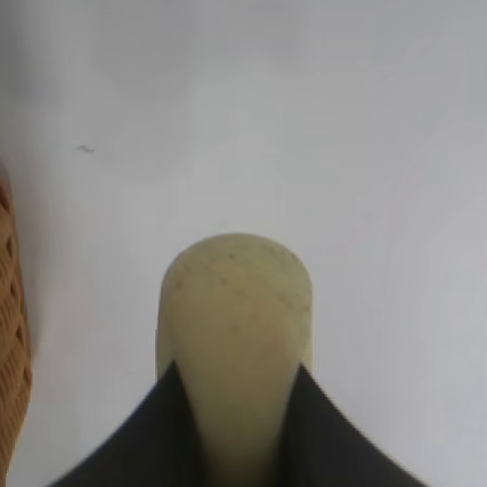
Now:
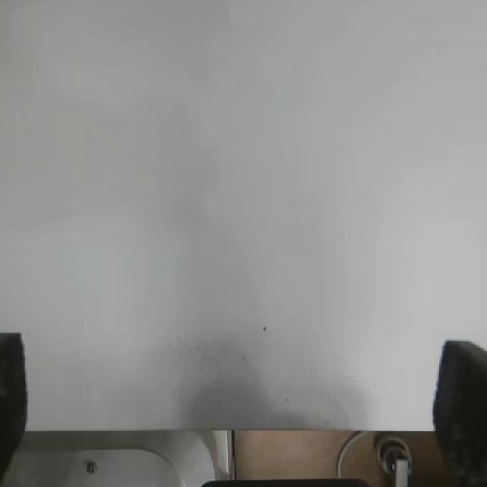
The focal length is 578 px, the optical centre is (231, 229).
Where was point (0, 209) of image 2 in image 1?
out of view
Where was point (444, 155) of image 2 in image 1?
out of view
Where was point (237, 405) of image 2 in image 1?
out of view
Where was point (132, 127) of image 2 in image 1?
out of view
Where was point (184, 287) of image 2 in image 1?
out of view
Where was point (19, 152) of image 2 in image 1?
out of view
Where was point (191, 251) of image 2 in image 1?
out of view
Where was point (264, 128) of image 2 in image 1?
out of view
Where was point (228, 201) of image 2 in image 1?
out of view
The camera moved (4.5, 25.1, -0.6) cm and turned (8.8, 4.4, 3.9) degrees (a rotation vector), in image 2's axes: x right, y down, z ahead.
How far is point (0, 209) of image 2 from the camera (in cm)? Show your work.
Same point in image 1: out of view, so can't triangulate
Estimated depth ~ 29.1 cm
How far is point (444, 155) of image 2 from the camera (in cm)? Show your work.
Same point in image 1: out of view, so can't triangulate
Estimated depth ~ 28.1 cm
